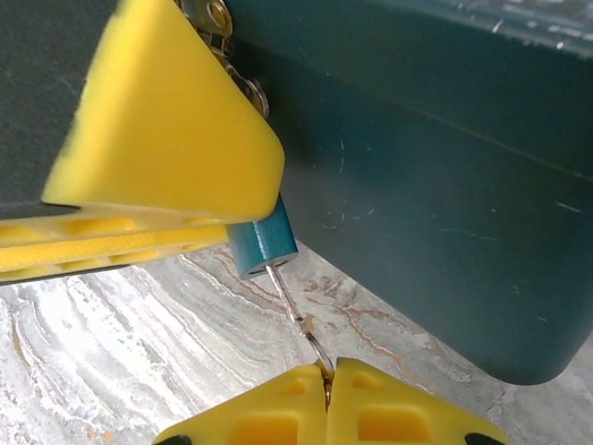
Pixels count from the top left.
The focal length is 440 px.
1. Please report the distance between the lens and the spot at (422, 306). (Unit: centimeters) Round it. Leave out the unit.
11
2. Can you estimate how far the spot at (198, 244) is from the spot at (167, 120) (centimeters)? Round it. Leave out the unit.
4
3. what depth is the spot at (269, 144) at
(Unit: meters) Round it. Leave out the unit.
0.08
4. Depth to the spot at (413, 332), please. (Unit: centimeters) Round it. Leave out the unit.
15
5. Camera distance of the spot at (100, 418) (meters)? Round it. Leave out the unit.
0.17
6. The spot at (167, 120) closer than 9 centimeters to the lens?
yes
